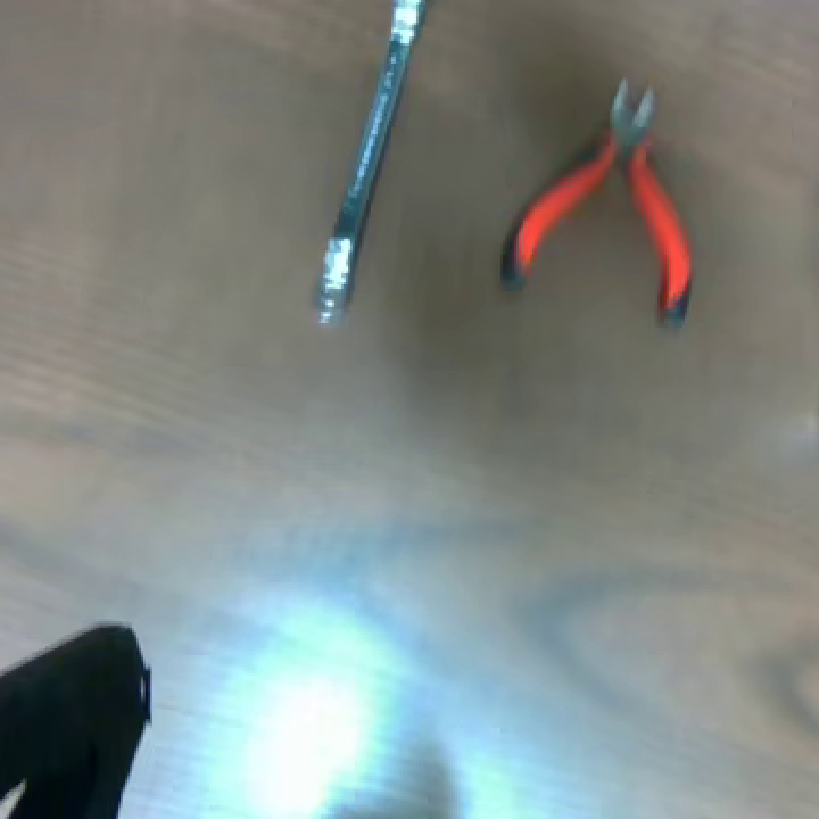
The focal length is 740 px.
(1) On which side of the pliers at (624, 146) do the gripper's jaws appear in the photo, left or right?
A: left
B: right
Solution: A: left
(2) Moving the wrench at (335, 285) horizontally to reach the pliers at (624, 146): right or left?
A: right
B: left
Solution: A: right
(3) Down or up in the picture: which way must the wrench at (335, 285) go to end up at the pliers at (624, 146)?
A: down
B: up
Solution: B: up
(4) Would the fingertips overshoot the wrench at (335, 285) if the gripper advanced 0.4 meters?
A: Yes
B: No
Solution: A: Yes
